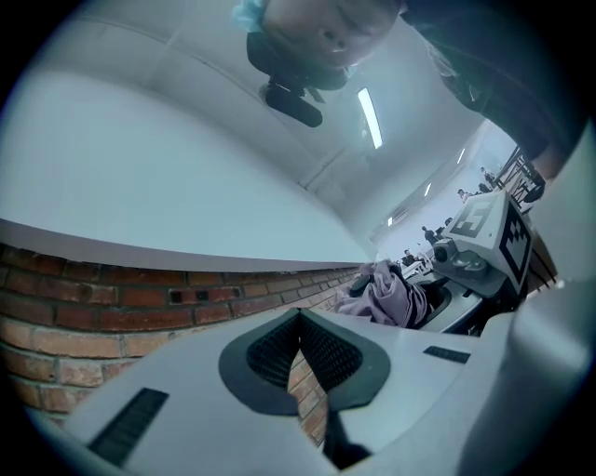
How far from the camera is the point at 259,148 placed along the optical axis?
162.1 centimetres

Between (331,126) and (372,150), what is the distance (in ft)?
3.504

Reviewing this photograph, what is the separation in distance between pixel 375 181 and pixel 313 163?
187.9 cm

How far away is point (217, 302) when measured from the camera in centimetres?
38.2

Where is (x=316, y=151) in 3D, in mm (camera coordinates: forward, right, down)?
(2034, 293, -1427)

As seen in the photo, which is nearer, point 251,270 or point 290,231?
point 251,270

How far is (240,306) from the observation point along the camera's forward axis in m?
0.435

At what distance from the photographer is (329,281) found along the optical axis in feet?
3.484

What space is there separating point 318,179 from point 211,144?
5.950ft

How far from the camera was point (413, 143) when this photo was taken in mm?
2453

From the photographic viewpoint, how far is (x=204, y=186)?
0.464m

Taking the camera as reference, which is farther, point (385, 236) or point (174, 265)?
point (385, 236)

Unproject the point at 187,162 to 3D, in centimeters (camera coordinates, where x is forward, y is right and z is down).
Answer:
(46.4, -47.0, -33.1)

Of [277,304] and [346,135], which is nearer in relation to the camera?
[277,304]

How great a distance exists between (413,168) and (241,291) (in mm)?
4224

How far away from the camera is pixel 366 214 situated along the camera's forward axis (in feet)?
10.724

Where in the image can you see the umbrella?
[386,293]

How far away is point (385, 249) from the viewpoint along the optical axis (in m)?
5.459
